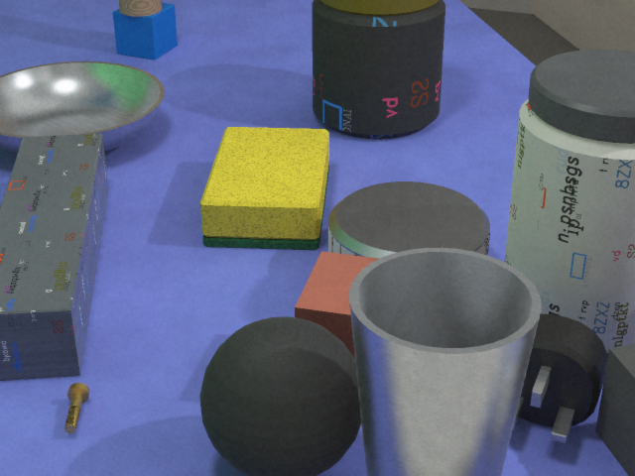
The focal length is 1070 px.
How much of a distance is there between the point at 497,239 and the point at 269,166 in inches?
5.44

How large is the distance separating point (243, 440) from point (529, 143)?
188mm

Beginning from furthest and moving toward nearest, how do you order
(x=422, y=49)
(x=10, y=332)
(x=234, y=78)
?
(x=234, y=78)
(x=422, y=49)
(x=10, y=332)

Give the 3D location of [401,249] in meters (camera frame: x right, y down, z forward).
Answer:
(0.042, 0.006, 0.532)

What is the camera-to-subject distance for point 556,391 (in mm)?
456

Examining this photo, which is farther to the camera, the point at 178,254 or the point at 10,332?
the point at 178,254

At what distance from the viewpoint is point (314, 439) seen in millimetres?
405

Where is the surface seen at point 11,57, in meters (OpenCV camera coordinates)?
(-0.246, -0.146, 0.861)

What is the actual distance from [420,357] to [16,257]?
25.4 cm

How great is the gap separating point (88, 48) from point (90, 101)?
135 mm

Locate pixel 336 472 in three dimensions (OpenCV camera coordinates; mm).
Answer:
(8, 97, 445)

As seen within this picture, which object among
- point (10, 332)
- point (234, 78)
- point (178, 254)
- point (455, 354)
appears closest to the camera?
point (455, 354)

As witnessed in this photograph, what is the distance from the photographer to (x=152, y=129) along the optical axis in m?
0.740

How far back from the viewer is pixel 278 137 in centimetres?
65.8

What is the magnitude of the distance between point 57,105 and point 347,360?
0.412 m

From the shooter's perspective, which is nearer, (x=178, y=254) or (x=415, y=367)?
(x=415, y=367)

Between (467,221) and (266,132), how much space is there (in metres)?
0.165

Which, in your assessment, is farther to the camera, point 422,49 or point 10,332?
point 422,49

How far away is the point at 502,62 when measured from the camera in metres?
0.844

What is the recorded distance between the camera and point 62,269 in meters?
0.511

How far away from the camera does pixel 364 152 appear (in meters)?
0.707

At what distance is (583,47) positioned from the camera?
2528mm

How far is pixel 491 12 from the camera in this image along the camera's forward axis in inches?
110.22
